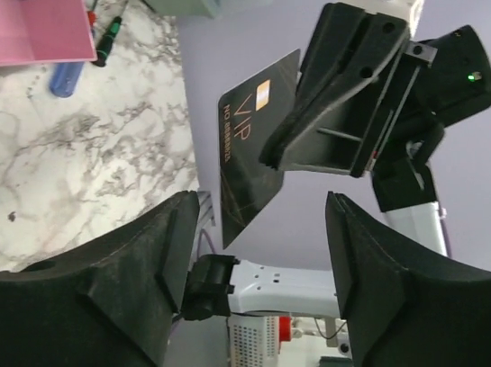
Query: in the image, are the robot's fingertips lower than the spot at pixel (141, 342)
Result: no
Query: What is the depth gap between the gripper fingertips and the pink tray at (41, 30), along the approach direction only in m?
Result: 0.236
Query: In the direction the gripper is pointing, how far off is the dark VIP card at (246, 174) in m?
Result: 0.025
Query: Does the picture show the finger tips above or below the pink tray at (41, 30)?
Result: below
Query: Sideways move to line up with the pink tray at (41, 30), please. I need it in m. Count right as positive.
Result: -0.225
